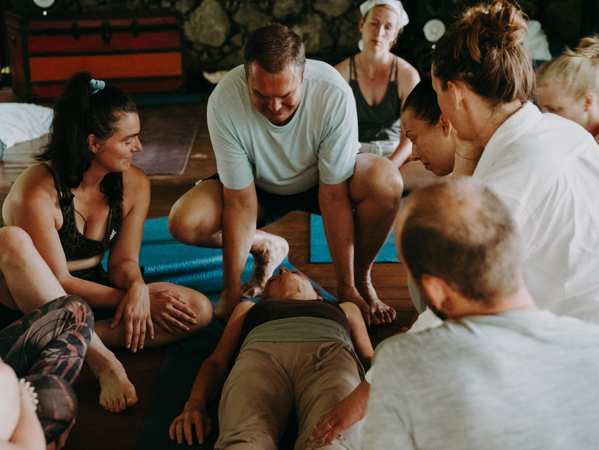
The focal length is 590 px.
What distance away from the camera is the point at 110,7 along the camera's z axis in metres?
5.96

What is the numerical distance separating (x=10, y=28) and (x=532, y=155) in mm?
5583

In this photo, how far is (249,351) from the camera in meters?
1.54

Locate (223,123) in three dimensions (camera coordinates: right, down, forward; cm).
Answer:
(-25, -34, 195)

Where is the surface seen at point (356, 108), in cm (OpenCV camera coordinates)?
(29, -59, 297)

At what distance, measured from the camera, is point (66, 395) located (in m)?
1.23

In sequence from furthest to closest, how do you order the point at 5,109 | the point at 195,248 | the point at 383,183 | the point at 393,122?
the point at 5,109, the point at 393,122, the point at 195,248, the point at 383,183

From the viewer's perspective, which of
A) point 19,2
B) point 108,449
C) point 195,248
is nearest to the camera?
point 108,449

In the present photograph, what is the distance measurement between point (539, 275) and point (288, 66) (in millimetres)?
945

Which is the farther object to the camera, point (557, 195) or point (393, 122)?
point (393, 122)

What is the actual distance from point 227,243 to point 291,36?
72 cm

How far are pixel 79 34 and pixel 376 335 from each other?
457 centimetres

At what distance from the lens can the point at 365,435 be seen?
2.76 feet

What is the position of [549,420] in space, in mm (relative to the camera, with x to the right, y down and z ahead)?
(310, 242, 738)

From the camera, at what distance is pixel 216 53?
6176mm

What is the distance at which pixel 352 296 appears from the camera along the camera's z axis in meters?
2.02

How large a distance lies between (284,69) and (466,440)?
49.3 inches

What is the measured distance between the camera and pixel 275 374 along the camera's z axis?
1464mm

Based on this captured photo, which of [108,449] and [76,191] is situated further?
[76,191]

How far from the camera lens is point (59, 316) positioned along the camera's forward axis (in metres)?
1.39

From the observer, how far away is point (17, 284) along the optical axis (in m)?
1.50

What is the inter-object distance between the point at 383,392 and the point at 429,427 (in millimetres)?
76

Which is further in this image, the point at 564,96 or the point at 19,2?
the point at 19,2
